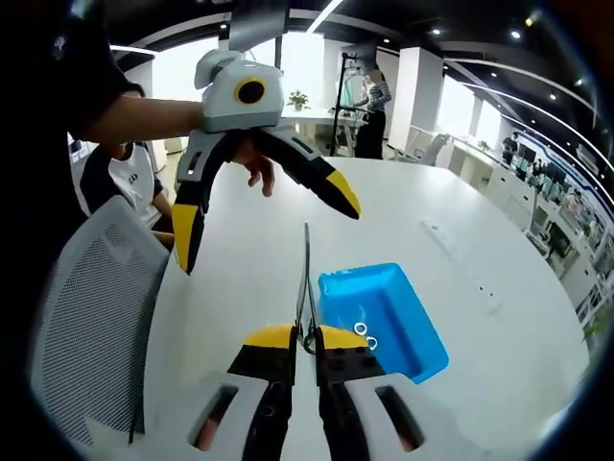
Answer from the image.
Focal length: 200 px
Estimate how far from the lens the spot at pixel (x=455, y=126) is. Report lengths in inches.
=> Approximately 133.8 in
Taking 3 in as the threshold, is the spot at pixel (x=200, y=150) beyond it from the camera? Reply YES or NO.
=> YES
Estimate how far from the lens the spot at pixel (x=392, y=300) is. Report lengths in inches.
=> Approximately 10.8 in
